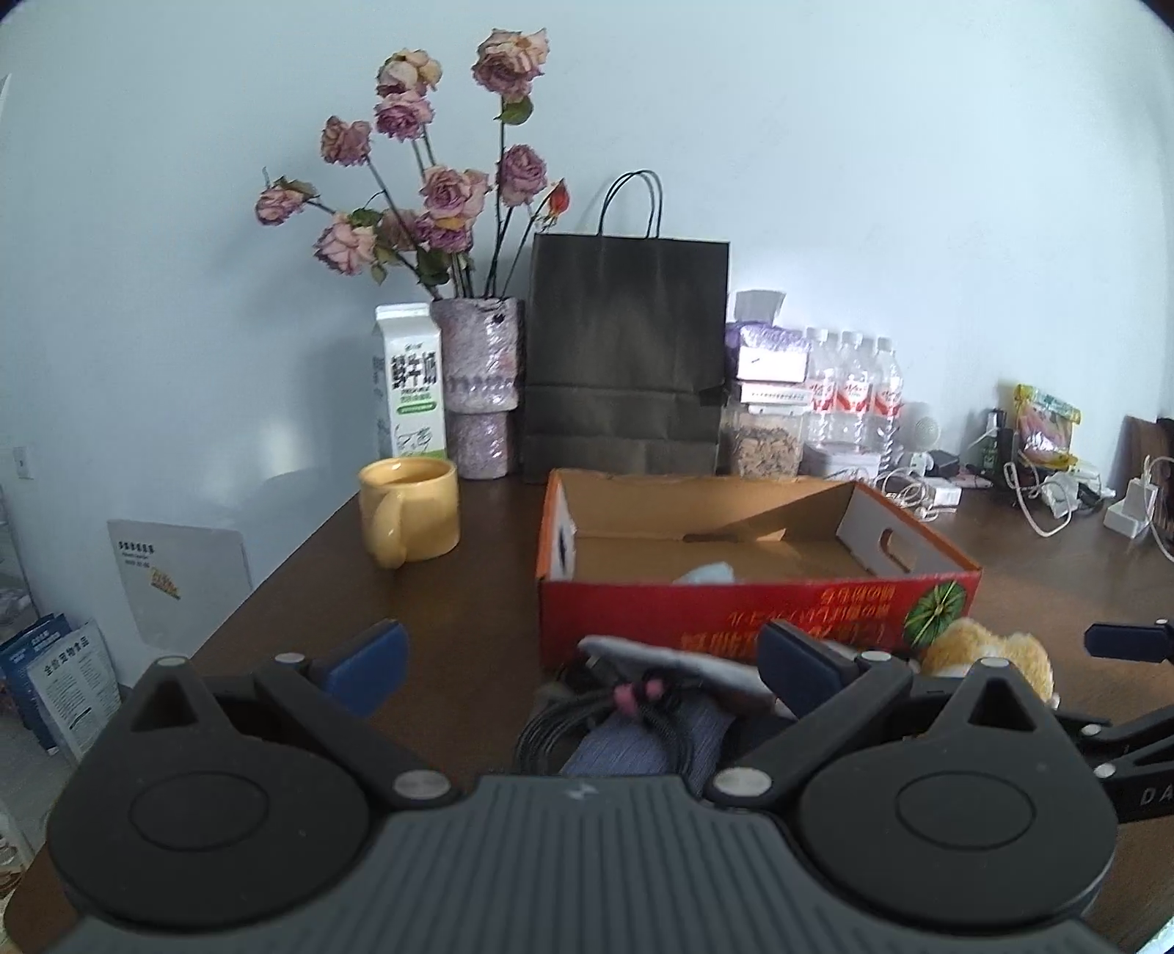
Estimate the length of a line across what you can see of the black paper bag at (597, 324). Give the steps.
Physical size ≈ 24.9 cm
Edges: (526, 322), (722, 330)
Apparent size = √((722 - 526)² + (330 - 322)²) = 196 px
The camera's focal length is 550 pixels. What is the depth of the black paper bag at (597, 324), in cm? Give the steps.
Distance from the camera = focal length · physical size / apparent size = 550 · 24.9 / 196 = 69.9 cm
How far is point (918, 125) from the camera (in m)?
0.64
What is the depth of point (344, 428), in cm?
82.3
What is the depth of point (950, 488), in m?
0.68
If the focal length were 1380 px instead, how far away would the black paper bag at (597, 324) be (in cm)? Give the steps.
Distance from the camera = focal length · physical size / apparent size = 1380 · 24.9 / 196 = 175.3 cm
